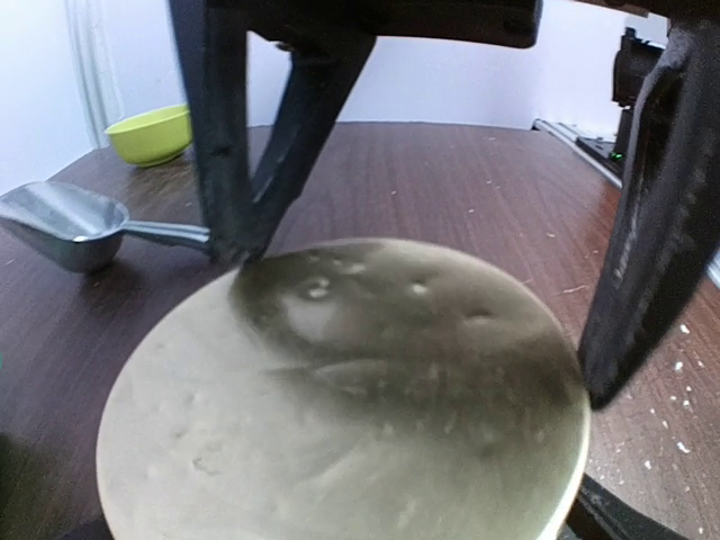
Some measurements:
am i right that point <317, 50> is further from camera than point <99, 114>
[A] No
[B] Yes
[A] No
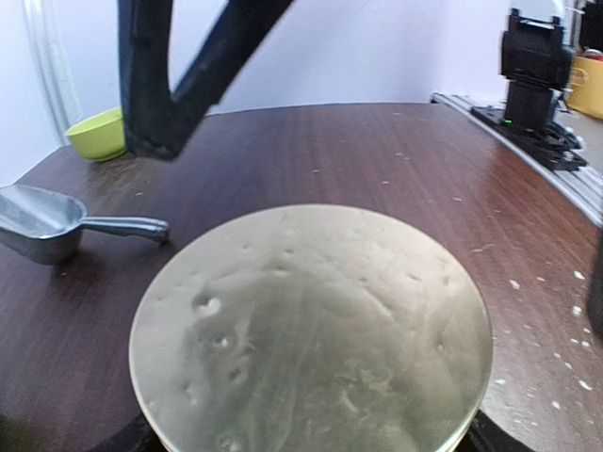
am i right that point <346, 211> is further from camera than point <201, 313>
[A] No
[B] Yes
[B] Yes
